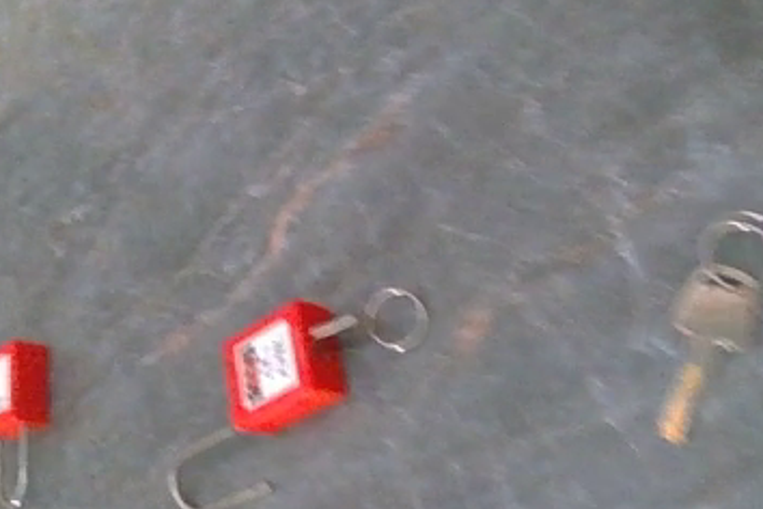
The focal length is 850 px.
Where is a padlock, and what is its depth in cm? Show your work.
Position in the image: (11, 372)
Opposite edges: (12, 341), (12, 505)
Span in pixels = 505 − 341 = 164 px
Real span ≈ 9.0 cm
Depth = focal length × real span / span in pixels = 850 × 9.0 / 164 = 46.6 cm
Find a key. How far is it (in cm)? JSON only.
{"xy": [716, 311], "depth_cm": 24.6}
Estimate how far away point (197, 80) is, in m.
0.42
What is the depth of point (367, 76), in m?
0.35
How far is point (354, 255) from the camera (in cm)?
33.7
